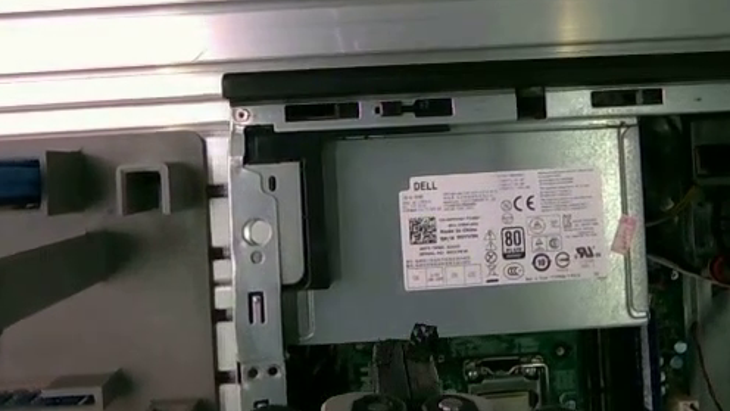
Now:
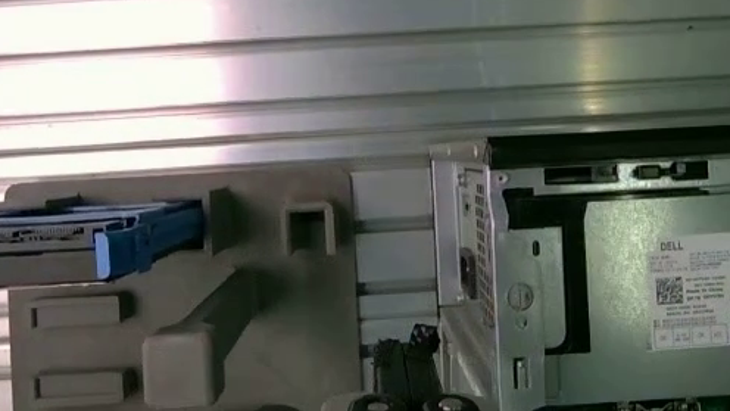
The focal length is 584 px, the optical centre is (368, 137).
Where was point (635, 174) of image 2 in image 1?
[377, 111]
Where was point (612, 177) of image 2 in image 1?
[355, 114]
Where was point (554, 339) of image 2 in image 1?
[291, 275]
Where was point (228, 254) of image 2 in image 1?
[78, 216]
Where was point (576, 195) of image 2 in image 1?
[318, 131]
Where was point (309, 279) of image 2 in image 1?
[162, 242]
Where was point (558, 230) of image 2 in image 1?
[296, 166]
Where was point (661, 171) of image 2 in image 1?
[404, 108]
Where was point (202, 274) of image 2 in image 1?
[54, 237]
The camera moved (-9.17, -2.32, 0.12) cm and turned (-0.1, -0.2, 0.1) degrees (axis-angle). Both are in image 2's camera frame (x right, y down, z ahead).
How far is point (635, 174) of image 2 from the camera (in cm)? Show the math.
Same point in image 1: (377, 111)
Lens distortion: small
With the camera's turn undone = (377, 111) rotated by (0.1, 0.2, -0.1) degrees = (379, 110)
Disparity in x = 379 - 635 = -256 px
Pixels from centre = 379 - 368 = 11 px
Depth = (focal length * move right - pixels from centre * move ahead) / disparity = (584 * (-9.17) - 11 * 0.12) / (-256) = (-5355.28 - 1.32) / (-256) = -5356.6 / (-256) = 20.9 cm
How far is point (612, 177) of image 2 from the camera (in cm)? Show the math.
Same point in image 1: (355, 114)
Lens distortion: small
With the camera's turn undone = (355, 114) rotated by (0.1, 0.2, -0.1) degrees = (357, 113)
Disparity in x = 357 - 612 = -255 px
Pixels from centre = 357 - 368 = -11 px
Depth = (focal length * move right - pixels from centre * move ahead) / disparity = (584 * (-9.17) - (-11) * 0.12) / (-255) = (-5355.28 - (-1.32)) / (-255) = -5353.96 / (-255) = 21.0 cm
